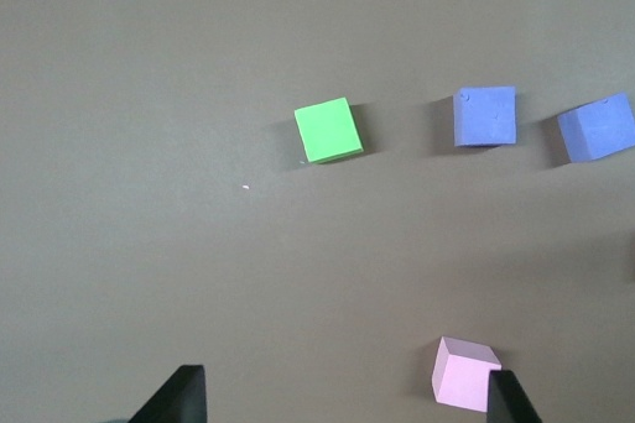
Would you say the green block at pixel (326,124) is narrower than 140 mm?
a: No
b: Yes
b: Yes
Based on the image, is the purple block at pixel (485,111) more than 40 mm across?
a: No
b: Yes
b: Yes
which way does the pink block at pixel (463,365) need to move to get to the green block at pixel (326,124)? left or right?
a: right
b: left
b: left
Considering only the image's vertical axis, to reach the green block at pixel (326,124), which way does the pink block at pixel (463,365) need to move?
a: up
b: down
a: up
